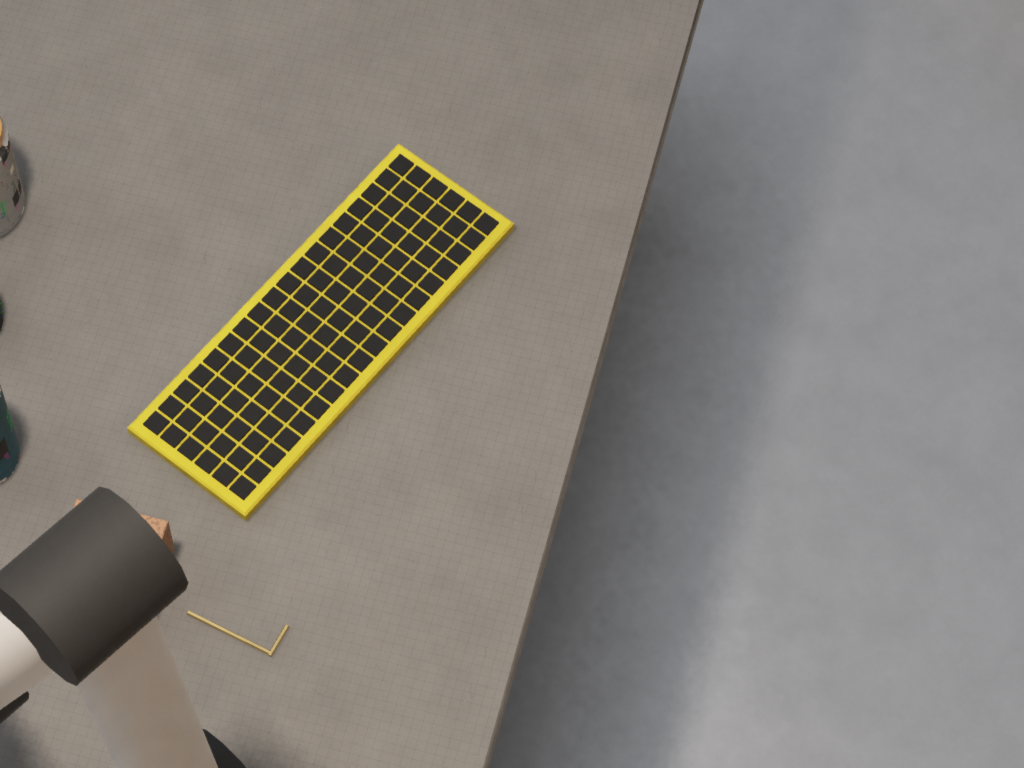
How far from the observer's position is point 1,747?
2.282 metres

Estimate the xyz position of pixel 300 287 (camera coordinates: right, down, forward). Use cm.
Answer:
(-18.1, -8.3, 246.0)

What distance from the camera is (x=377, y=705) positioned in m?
2.303

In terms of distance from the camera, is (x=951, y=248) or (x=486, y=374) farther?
(x=951, y=248)

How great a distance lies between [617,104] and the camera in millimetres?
2565

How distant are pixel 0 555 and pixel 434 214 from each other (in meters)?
0.475

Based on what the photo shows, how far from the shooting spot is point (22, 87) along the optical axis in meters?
2.564

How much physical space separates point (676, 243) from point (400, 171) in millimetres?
754

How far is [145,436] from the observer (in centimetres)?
239.3

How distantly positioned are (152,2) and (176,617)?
604mm

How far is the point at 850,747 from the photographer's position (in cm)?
294.2

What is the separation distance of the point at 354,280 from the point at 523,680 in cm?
66.2

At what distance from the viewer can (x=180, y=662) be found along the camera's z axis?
2317 mm

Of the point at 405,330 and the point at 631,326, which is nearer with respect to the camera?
the point at 405,330

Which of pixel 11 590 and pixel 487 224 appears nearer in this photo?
pixel 11 590

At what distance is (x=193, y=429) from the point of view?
7.863 ft

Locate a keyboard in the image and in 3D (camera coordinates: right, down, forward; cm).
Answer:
(320,331), at (-16.3, -4.5, 243.7)

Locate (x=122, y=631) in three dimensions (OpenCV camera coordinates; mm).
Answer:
(-246, 156, 1810)
